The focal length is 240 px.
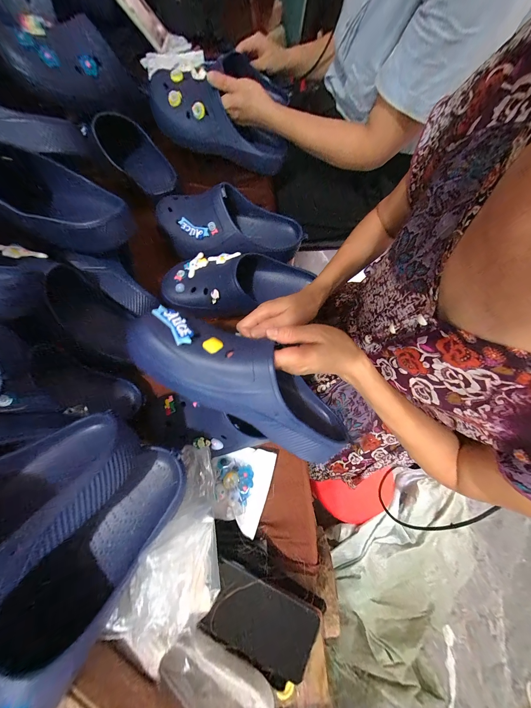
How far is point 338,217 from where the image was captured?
0.678 metres

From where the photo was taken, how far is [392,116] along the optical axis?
1.417 feet

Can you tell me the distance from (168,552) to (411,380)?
0.297 meters

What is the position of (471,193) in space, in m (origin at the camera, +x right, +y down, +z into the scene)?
(0.171, -0.133, 0.197)

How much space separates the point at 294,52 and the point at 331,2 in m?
0.355

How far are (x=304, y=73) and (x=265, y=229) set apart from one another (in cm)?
53.0

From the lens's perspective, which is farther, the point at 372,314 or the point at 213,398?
the point at 372,314

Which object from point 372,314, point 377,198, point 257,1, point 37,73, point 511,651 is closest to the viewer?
point 372,314

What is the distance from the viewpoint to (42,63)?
16.17 inches

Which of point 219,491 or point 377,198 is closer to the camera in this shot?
point 219,491

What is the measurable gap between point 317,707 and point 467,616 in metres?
1.055

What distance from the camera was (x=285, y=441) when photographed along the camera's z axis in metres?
0.286

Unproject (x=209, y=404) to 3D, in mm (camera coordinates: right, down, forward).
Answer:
(-63, 57, 271)

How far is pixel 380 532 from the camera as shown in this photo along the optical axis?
2.392 feet

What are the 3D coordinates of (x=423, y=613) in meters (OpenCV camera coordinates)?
(0.487, 0.802, 0.733)

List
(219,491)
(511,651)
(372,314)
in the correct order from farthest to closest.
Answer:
(511,651), (219,491), (372,314)

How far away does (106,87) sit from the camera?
0.470 m

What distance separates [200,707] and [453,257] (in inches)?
21.14

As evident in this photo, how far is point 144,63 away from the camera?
2.086 feet

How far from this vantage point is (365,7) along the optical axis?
16.61 inches

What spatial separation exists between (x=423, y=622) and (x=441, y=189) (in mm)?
1139

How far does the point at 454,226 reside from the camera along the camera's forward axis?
212 millimetres

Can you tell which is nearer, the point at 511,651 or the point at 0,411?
the point at 0,411
